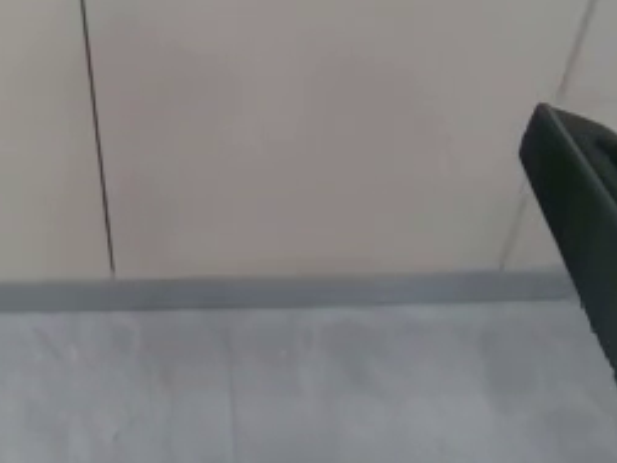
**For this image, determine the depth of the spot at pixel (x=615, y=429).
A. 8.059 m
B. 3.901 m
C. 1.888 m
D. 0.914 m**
D

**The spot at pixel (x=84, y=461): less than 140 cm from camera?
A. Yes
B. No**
A

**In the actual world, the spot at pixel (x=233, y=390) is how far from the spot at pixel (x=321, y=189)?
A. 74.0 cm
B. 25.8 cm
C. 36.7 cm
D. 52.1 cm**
B

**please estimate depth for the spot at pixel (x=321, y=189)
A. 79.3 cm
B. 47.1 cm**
A

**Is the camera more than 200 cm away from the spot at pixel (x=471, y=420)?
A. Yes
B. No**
B

